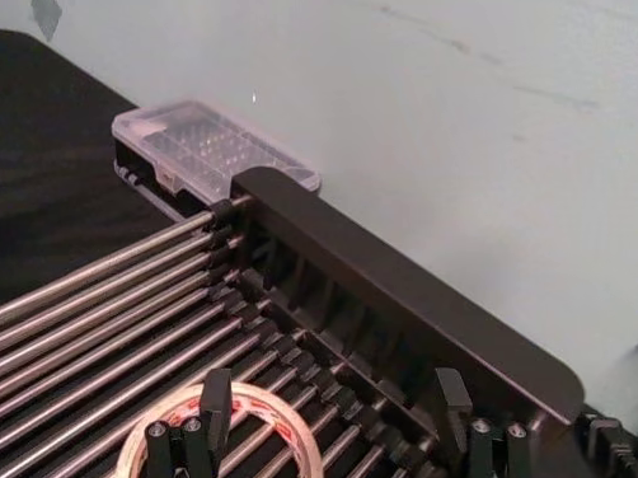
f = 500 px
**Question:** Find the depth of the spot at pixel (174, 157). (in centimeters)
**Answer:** About 37.9 centimeters

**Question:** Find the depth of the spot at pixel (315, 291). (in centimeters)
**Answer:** About 29.8 centimeters

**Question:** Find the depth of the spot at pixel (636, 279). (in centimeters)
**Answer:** About 27.2 centimeters

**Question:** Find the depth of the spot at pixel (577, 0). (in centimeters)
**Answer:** About 23.9 centimeters

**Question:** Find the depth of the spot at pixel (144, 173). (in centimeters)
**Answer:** About 39.9 centimeters

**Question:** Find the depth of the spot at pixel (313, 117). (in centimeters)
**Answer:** About 38.2 centimeters

